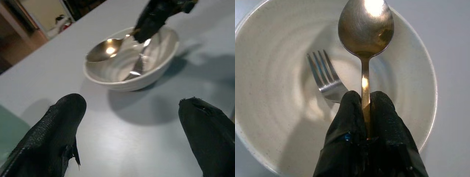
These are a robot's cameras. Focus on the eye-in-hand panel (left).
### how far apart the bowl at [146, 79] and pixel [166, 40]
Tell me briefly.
About 9.0 cm.

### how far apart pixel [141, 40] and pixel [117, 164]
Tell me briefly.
About 18.6 cm.

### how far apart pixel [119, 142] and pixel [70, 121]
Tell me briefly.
About 15.4 cm.

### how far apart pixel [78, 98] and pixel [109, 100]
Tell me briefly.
About 18.4 cm.

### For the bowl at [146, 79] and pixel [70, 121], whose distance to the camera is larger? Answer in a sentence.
The bowl at [146, 79] is further.

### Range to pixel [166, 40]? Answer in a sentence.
It's 25.0 cm away.

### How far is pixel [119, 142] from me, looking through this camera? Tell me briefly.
About 21.7 cm from the camera.

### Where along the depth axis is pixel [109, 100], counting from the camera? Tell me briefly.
Estimated at 27.5 cm.

